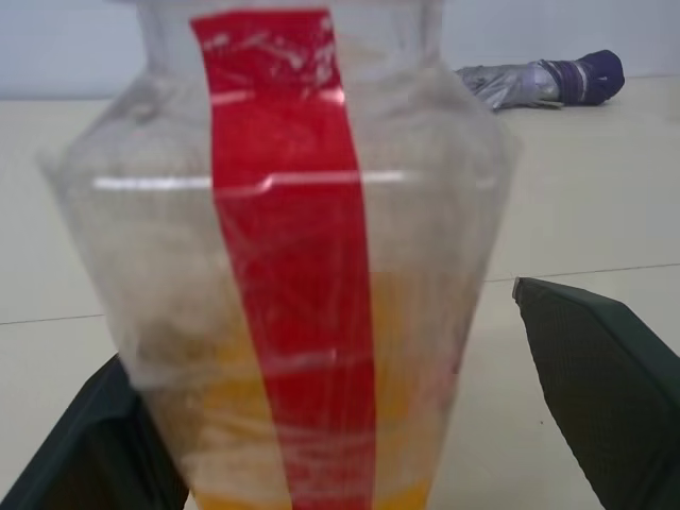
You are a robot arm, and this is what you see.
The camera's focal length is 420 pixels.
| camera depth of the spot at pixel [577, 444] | 76 millimeters |
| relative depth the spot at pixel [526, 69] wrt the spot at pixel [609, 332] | 372 millimeters |
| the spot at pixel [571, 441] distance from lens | 78 millimeters |
